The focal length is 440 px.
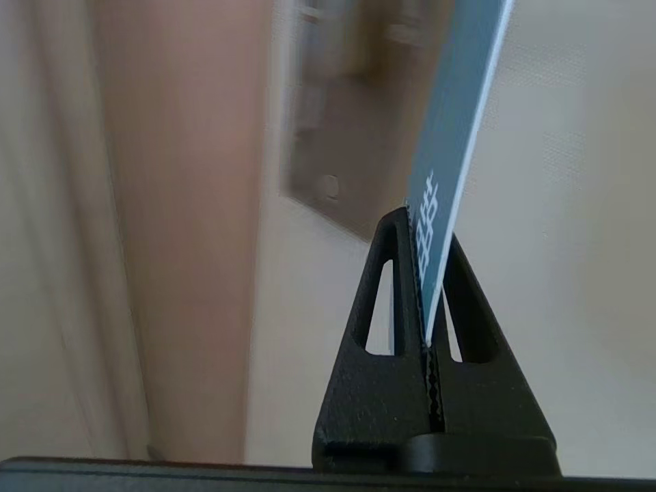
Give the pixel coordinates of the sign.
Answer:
(455, 129)

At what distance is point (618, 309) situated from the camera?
0.148 m

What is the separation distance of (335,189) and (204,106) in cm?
22.5

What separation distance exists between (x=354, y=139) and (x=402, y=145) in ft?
0.086

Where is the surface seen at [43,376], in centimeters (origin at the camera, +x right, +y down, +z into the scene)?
(-36.4, 16.8, 59.5)

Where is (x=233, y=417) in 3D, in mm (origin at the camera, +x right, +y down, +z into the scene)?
(-126, 229, 598)

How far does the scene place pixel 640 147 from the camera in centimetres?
12.6

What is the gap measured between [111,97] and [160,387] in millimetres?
495

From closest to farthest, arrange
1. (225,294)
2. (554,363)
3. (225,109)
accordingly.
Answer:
(554,363), (225,109), (225,294)

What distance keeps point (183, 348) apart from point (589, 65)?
0.616m

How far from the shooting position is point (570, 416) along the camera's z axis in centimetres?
17.7

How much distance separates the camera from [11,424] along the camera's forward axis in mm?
596

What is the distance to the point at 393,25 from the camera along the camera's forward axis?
169 millimetres

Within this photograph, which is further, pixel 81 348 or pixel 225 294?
pixel 81 348

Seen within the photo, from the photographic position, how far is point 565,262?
0.155 meters

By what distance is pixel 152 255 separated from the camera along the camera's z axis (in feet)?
1.963

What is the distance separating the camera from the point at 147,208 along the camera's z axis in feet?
1.823

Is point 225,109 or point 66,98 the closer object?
point 225,109
